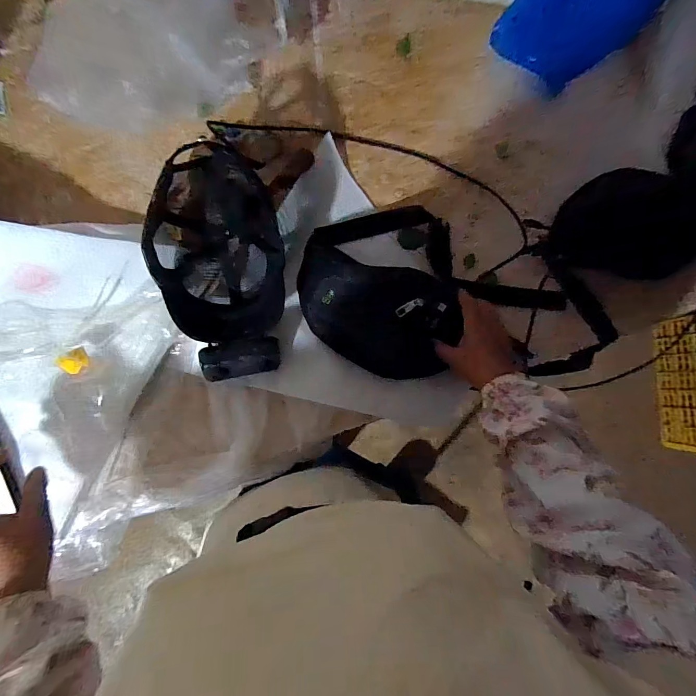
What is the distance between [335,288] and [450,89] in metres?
0.417

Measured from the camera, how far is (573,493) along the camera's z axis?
0.355 metres

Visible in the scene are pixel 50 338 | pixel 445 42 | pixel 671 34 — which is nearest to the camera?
pixel 50 338

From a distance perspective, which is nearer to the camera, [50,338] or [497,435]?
[497,435]

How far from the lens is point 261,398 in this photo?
52.0 centimetres

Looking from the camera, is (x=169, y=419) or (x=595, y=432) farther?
(x=595, y=432)

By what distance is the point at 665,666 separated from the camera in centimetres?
22.2

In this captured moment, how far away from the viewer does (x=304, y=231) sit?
21.67 inches

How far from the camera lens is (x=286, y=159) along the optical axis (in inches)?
20.57

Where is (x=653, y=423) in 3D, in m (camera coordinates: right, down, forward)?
(1.363, 0.336, 1.647)

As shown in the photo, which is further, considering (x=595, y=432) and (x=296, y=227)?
(x=595, y=432)

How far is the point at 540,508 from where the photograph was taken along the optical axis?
14.35 inches

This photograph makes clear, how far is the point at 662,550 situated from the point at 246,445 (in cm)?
45.0

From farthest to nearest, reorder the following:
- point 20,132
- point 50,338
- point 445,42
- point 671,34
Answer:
point 671,34
point 445,42
point 20,132
point 50,338

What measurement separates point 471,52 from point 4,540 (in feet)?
2.989

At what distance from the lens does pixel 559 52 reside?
25.44 inches

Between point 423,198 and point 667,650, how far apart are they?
22.48 inches

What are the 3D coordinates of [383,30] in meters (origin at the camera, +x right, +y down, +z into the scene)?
(0.061, -0.540, 0.629)

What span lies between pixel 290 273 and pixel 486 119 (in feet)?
1.421

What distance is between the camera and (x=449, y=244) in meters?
0.585

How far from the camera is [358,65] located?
61.4 cm

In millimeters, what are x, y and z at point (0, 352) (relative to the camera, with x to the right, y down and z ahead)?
(-432, 6, 459)

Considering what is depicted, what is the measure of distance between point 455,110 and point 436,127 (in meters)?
0.045
